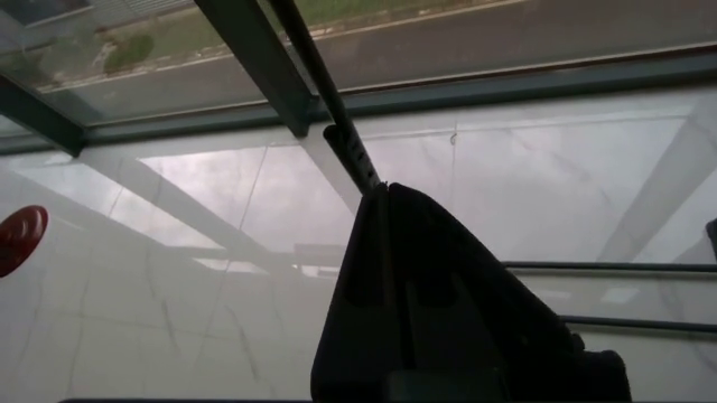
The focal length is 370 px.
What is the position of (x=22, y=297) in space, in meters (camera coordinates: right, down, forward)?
(-1.505, 0.416, 1.667)

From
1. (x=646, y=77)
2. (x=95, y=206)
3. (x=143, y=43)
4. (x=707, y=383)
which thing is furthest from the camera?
(x=95, y=206)

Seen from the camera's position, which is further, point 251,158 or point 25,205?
point 25,205

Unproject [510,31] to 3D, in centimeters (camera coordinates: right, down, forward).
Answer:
(50.7, -56.1, 116.0)

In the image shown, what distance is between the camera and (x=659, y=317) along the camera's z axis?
0.885m

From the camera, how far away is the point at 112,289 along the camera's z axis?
1514 millimetres

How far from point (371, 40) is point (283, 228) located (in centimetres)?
75.1

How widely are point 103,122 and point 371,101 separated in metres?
1.555

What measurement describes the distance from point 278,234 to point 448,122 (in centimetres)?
76.2

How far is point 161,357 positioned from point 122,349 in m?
0.195

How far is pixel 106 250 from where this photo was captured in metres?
1.637

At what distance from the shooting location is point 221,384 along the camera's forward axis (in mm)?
1170

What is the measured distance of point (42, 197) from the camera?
2011mm

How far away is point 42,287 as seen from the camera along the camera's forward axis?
1.661 meters

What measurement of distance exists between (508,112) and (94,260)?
1.841m

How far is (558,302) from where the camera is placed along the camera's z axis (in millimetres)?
962

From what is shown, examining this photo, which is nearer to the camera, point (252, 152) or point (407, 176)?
point (407, 176)

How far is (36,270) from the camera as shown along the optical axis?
1730 millimetres

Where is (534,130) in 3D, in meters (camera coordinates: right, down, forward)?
(0.619, -0.257, 1.229)

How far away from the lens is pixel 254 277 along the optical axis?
1320 mm

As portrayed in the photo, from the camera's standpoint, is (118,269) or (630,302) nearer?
(630,302)

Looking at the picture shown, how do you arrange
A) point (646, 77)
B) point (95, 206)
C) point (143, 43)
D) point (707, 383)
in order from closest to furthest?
point (707, 383)
point (646, 77)
point (143, 43)
point (95, 206)

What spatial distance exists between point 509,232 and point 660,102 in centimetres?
64.5
